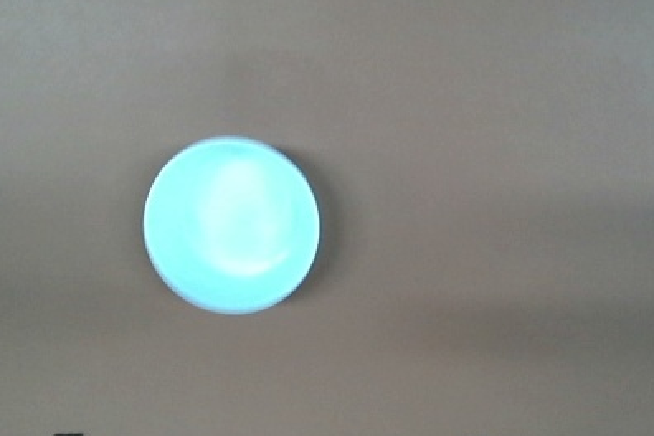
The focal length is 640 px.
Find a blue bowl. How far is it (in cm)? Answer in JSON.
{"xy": [232, 225], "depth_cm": 47.5}
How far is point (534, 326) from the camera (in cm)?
47.7
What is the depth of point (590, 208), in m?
0.457
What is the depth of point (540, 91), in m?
0.444
